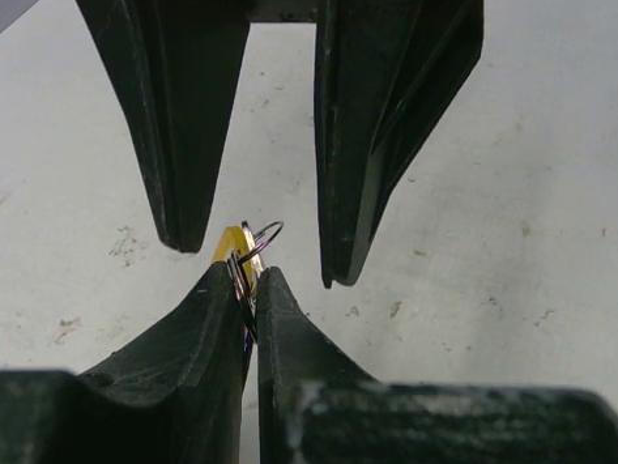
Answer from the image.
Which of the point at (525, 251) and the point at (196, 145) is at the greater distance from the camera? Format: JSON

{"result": "point at (525, 251)"}

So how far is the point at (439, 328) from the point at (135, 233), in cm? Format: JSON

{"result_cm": 22.0}

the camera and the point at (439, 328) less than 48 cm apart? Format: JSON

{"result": true}

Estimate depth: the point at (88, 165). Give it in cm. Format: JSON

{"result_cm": 45.7}

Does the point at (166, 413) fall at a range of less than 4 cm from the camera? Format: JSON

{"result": false}

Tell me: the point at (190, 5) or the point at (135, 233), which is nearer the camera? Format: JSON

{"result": "point at (190, 5)"}

